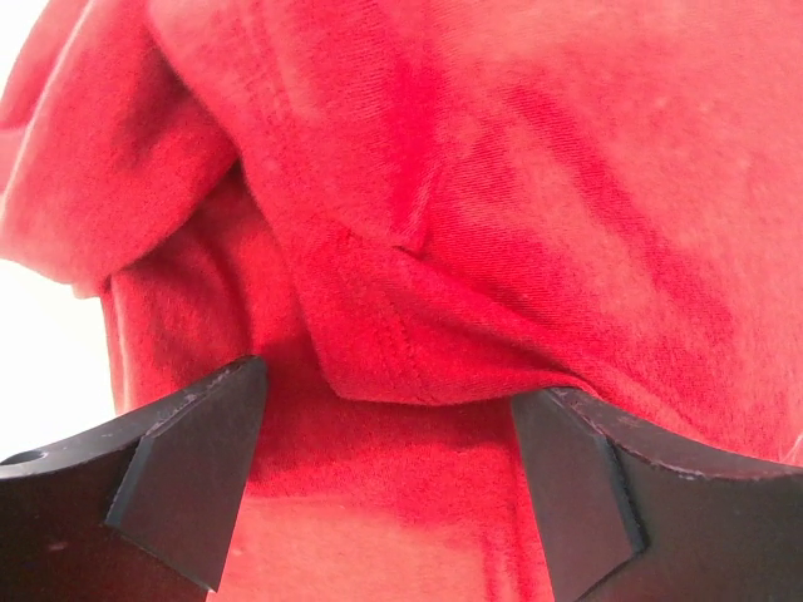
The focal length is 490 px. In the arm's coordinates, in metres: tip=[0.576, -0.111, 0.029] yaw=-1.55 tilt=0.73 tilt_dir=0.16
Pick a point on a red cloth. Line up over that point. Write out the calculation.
Red cloth: pixel (442, 206)
Spot straight below the gripper: (385, 361)
Offset right in the picture: about 0.018 m
Offset up in the picture: about 0.045 m
Picture right, in the arm's axes = (cos(yaw), sin(yaw)) = (cos(-1.55), sin(-1.55)) = (0.021, -1.000)
Picture up, in the arm's axes = (-sin(yaw), cos(yaw)) = (1.000, 0.021)
Move = offset right * picture right + offset up * picture up = 0.018 * (0.021, -1.000) + 0.045 * (1.000, 0.021) = (0.045, -0.017) m
New position = tip + move = (0.576, -0.111) + (0.045, -0.017) = (0.621, -0.128) m
Distance to move = sqrt(0.045^2 + (-0.017)^2) = 0.048 m
Lined up to begin with (within 0.02 m)? 0.048 >= 0.02, so no
